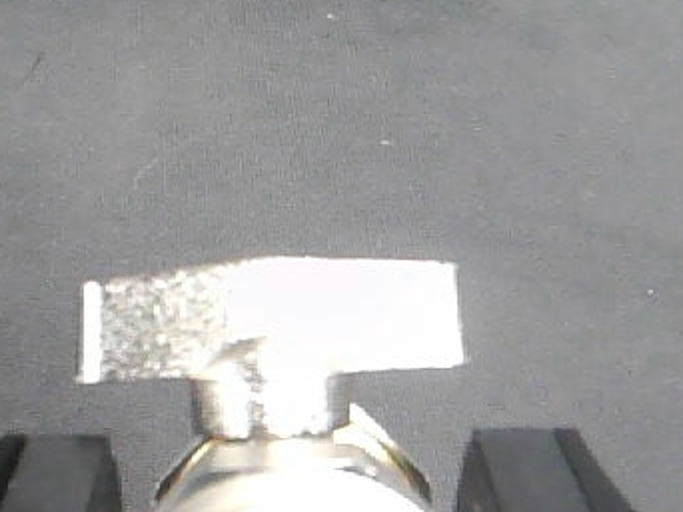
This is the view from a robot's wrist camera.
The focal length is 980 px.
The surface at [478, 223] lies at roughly 58 centimeters from the camera.
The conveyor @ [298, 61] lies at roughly 65 centimeters from the camera.
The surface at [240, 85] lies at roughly 63 centimeters from the camera.
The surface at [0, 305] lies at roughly 53 centimeters from the camera.
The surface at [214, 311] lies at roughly 12 centimeters from the camera.
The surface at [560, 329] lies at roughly 55 centimeters from the camera.
